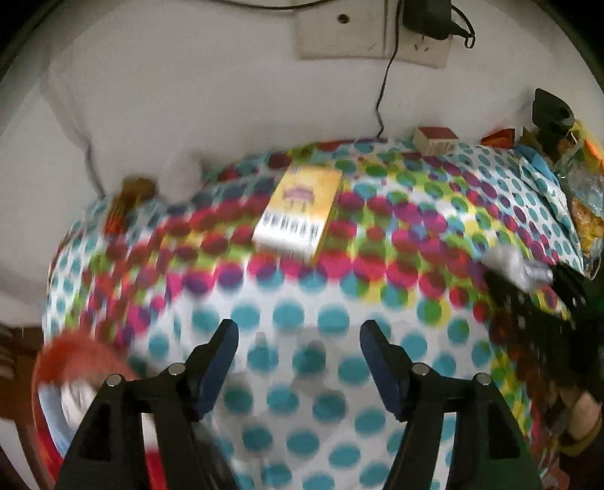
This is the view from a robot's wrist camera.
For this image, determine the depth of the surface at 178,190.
0.223 m.

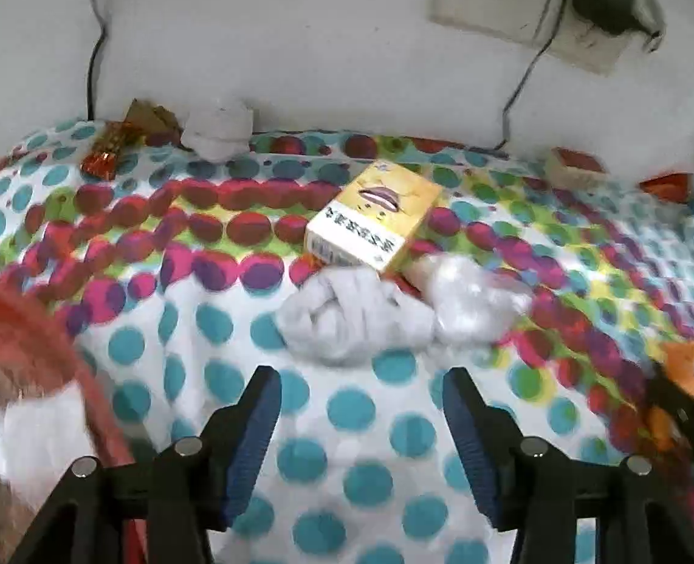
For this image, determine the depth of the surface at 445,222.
0.269 m.

